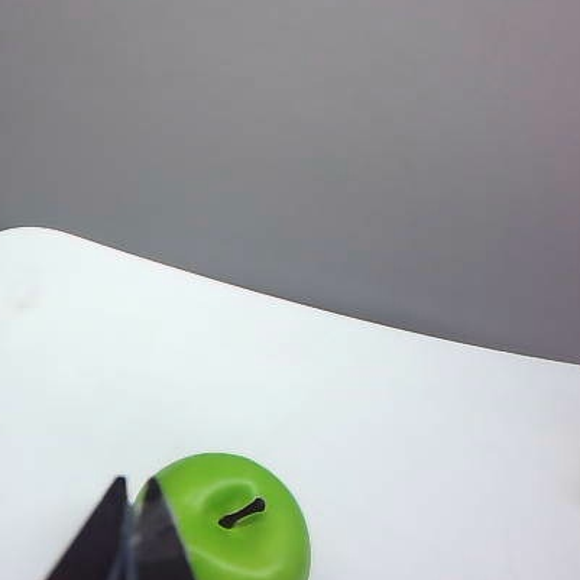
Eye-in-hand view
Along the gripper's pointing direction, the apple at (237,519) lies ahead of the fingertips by 4.5 in.
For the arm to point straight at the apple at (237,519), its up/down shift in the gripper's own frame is 5.9 in down.
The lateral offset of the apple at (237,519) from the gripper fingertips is 1.0 in to the right.
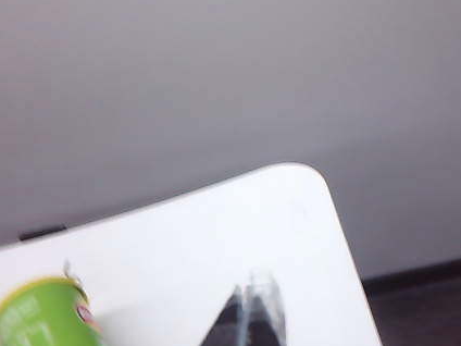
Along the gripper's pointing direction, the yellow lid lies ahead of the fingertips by 7.3 in.
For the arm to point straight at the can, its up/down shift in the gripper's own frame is 8.4 in down.
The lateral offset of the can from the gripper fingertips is 6.0 in to the left.
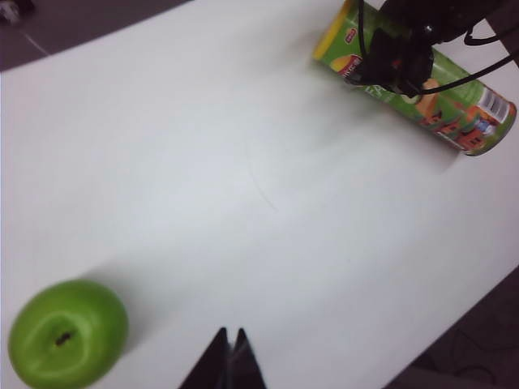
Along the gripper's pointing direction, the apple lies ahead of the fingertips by 4.4 in.
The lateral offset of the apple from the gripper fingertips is 5.1 in to the left.
